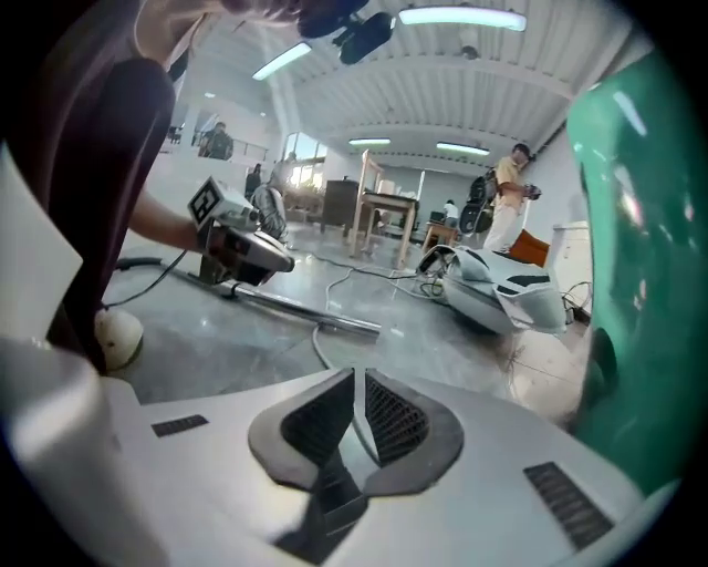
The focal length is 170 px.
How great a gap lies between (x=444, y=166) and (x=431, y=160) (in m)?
0.41

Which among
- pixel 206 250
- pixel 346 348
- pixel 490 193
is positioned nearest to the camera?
pixel 206 250

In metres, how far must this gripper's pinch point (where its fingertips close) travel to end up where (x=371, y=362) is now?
0.20

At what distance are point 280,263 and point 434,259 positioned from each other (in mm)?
560

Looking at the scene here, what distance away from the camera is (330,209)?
2222 millimetres

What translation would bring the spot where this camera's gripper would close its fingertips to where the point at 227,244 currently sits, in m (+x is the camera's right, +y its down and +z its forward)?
(-0.171, -0.108, 0.087)

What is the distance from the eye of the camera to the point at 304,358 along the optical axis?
26.2cm

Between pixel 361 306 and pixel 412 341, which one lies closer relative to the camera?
pixel 412 341

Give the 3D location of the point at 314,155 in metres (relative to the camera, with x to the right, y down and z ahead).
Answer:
(-1.265, -3.911, 4.272)

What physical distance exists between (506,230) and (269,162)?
5.72 meters

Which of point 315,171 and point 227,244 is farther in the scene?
point 315,171

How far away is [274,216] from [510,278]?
1.47m

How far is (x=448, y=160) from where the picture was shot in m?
3.85

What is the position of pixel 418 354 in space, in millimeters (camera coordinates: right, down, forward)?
(128, 146, 317)

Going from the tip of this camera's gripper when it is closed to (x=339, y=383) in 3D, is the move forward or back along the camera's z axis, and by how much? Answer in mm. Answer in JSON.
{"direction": "back", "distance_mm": 19}

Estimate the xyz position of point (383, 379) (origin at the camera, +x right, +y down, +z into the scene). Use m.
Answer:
(0.017, 0.058, 0.094)

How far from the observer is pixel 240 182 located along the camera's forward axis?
104.3 cm

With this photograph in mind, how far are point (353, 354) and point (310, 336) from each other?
0.307 ft

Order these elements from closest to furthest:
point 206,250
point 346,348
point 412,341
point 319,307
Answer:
point 206,250
point 346,348
point 412,341
point 319,307

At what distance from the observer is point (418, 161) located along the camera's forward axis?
416.2cm

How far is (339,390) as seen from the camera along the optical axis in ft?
0.29

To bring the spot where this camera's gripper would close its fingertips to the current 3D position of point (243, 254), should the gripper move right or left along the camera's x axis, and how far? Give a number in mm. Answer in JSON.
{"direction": "left", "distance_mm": 143}

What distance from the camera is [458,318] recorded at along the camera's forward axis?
0.51 m

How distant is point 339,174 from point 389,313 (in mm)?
5303

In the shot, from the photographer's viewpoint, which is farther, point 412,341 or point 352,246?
point 352,246

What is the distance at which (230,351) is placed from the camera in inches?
9.10

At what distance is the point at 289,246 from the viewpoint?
1.05 meters
